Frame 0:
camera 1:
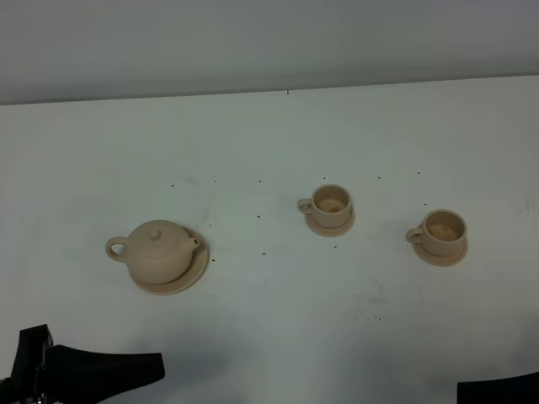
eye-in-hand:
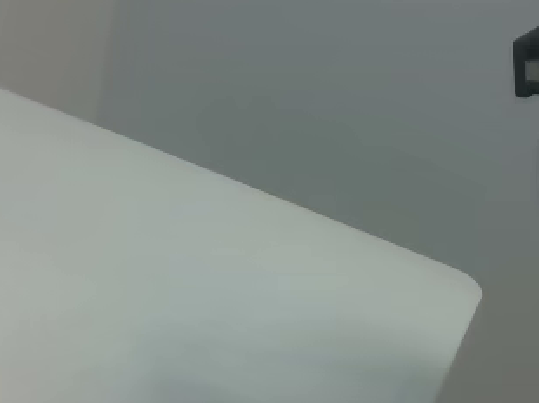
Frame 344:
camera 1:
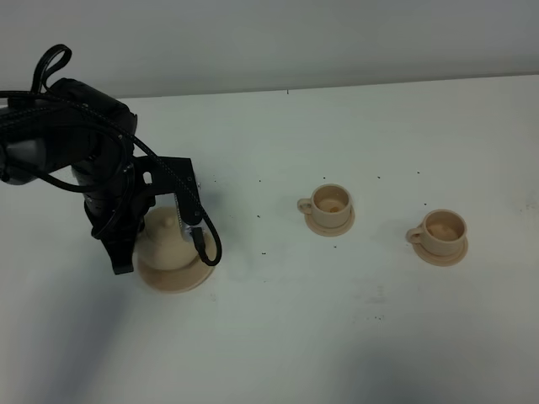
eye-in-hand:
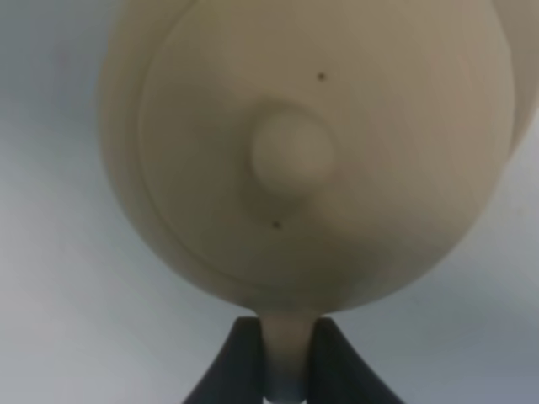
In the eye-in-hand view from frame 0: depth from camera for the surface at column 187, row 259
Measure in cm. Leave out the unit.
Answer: 69.5
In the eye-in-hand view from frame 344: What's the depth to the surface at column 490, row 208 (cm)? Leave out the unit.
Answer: 17.5
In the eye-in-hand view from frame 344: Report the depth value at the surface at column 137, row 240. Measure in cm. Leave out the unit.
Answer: 19.7
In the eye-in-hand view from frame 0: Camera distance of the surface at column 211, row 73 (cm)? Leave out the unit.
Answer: 122.2
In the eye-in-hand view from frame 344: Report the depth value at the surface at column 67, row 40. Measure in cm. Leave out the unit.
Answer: 15.9
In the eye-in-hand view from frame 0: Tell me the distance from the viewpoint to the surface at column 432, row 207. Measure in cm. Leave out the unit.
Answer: 121.3
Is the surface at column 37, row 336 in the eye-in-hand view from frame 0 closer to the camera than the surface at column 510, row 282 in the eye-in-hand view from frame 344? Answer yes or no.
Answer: no
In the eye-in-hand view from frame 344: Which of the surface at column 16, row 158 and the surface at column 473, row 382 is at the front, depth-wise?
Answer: surface at column 16, row 158
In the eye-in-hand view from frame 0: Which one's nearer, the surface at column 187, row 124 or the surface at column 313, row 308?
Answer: surface at column 313, row 308
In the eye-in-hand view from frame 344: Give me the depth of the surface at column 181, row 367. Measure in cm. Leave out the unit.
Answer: 22.7
